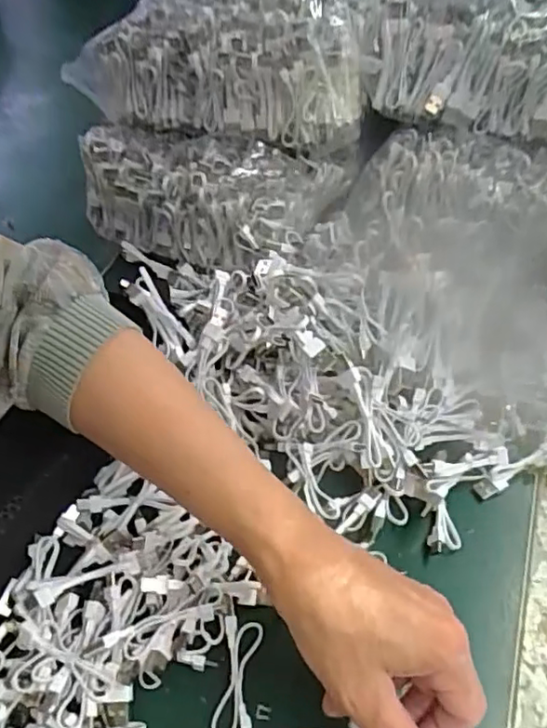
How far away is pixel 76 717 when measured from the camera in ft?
1.024

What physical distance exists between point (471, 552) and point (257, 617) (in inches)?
5.80

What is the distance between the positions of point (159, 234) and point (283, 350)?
199mm

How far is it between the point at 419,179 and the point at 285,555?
394mm

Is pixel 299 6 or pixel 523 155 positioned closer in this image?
pixel 299 6

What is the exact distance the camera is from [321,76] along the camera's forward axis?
494mm

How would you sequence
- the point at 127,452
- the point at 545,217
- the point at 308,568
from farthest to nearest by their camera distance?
1. the point at 545,217
2. the point at 127,452
3. the point at 308,568

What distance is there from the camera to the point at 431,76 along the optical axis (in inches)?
20.88

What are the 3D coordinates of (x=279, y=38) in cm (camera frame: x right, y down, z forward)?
(0.4, -24.4, 49.7)

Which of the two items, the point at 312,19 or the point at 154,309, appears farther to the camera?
the point at 312,19

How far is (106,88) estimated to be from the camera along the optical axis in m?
0.542

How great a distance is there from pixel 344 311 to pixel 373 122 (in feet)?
0.748

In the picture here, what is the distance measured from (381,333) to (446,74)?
23.7cm

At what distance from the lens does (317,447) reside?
1.379 feet

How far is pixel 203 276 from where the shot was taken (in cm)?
55.3

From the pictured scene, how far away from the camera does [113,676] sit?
310 mm

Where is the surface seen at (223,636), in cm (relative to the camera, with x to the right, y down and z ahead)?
(-2.9, 15.9, 34.5)

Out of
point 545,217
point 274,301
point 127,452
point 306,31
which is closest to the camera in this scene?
point 127,452

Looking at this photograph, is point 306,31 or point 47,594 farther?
point 306,31

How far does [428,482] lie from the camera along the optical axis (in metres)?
0.397

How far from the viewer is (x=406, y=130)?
1.835 feet

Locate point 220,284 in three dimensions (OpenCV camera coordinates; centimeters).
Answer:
(-3.8, -5.6, 45.5)

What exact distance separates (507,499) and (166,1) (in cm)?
46.3
